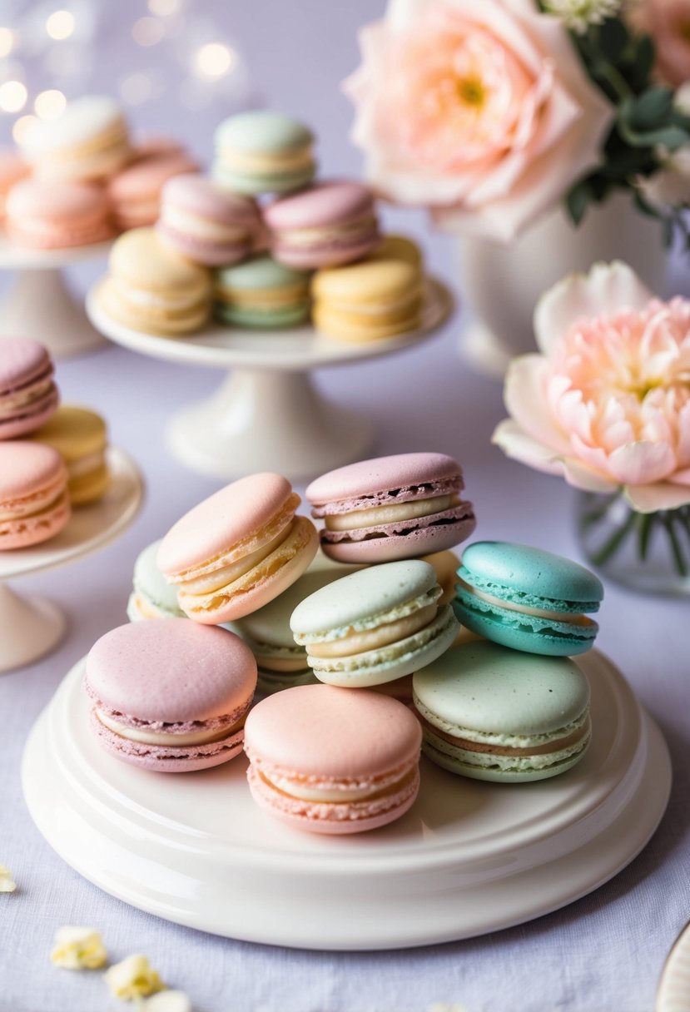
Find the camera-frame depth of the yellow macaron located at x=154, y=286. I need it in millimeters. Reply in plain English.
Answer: The distance from the camera to the yellow macaron located at x=154, y=286 is 734 mm.
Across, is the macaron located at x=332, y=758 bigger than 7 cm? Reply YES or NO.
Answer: NO
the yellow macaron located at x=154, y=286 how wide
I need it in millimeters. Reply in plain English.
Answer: Edge to edge, the yellow macaron located at x=154, y=286 spans 45 mm.
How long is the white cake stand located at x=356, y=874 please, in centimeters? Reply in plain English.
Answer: Measured along its longest side, the white cake stand located at x=356, y=874 is about 16.6 cm.
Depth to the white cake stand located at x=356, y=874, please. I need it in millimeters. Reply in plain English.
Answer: The distance from the camera to the white cake stand located at x=356, y=874 is 501 mm.
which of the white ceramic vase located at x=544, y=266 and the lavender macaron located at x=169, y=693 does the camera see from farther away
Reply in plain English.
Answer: Checking the white ceramic vase located at x=544, y=266 against the lavender macaron located at x=169, y=693, the farther from the camera turns out to be the white ceramic vase.
